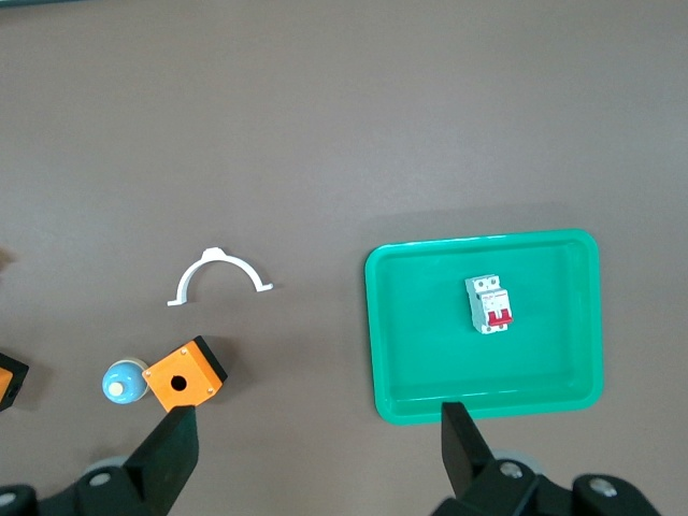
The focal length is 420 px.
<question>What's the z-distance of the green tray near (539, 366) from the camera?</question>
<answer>Close to 62.3 cm.</answer>
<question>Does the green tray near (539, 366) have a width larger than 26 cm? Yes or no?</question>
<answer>yes</answer>
